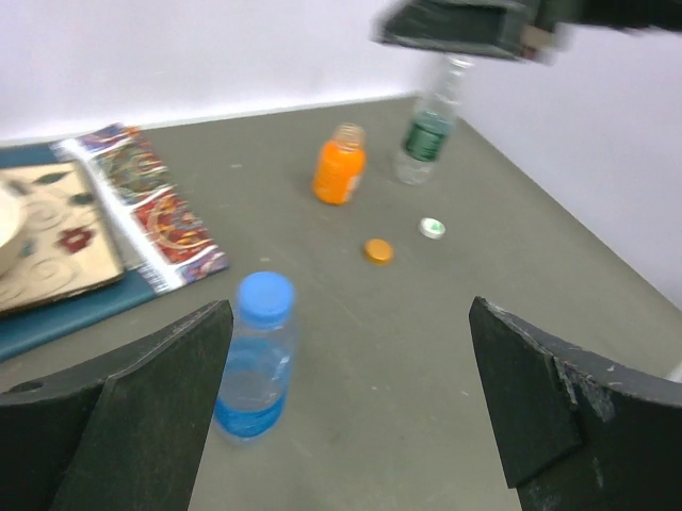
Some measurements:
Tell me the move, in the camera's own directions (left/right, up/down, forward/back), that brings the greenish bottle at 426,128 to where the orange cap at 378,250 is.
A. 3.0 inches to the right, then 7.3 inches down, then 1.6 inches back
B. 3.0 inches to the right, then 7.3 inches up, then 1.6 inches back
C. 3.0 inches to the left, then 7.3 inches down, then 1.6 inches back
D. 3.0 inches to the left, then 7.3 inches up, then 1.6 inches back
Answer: C.
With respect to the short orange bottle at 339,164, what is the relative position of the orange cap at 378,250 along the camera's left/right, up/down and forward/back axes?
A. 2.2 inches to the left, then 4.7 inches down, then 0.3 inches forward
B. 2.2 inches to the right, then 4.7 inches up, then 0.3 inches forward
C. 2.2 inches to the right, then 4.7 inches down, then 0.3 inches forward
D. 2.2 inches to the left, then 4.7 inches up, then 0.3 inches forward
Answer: C.
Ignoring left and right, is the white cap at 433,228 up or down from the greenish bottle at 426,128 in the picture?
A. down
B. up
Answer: A.
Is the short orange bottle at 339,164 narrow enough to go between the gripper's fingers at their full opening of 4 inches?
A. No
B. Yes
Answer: B.
